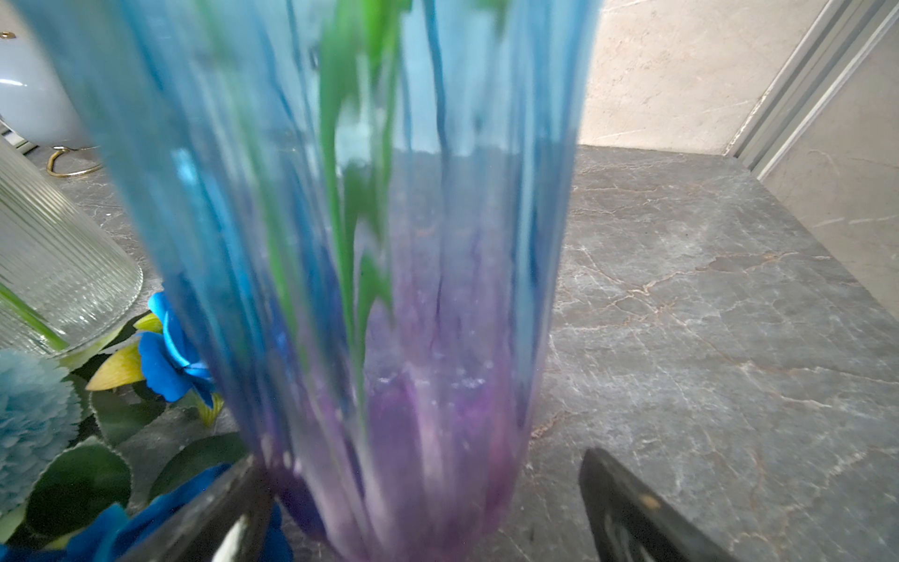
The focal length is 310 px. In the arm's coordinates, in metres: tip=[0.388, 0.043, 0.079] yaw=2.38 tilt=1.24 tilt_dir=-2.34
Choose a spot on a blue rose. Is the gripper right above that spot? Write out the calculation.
Blue rose: pixel (104, 541)
Spot straight below the gripper: (431, 510)
Gap right in the picture ~ -0.098 m
Gap up in the picture ~ -0.017 m
Picture right, in the arm's axes = (cos(yaw), sin(yaw)) = (cos(2.38), sin(2.38)) = (-0.724, 0.690)
Picture up, in the arm's axes = (-sin(yaw), cos(yaw)) = (-0.690, -0.724)
Move = gap right * picture right + gap up * picture up = -0.098 * (-0.724, 0.690) + (-0.017) * (-0.690, -0.724) = (0.083, -0.055) m
Goal = tip + move = (0.388, 0.043) + (0.083, -0.055) = (0.471, -0.012) m
Distance to move = sqrt(0.083**2 + (-0.055)**2) = 0.100 m
Lined up (within 0.02 m)? 0.100 >= 0.02, so no
